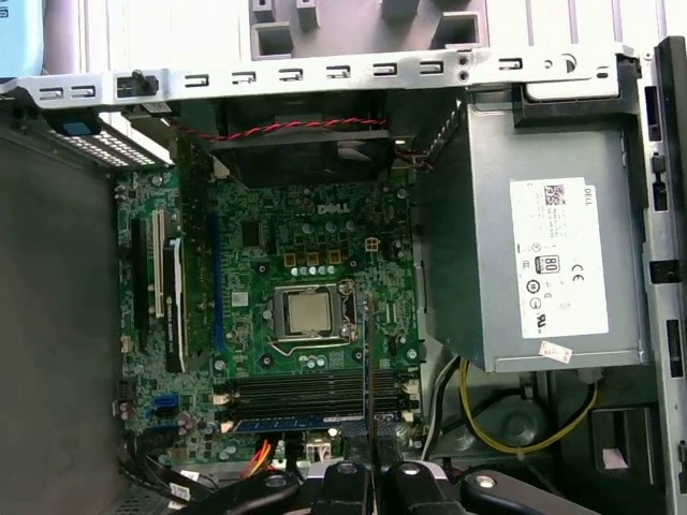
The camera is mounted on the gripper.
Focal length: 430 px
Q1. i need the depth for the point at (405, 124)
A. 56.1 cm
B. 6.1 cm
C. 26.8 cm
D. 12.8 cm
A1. C.

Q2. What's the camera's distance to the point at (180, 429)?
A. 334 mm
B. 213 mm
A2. A.

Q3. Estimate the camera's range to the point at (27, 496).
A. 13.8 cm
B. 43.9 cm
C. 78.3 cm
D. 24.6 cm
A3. D.

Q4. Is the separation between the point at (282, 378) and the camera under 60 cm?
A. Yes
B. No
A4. A.

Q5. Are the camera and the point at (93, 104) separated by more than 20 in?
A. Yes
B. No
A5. B.

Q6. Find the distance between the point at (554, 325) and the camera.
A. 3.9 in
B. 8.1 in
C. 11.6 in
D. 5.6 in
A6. B.

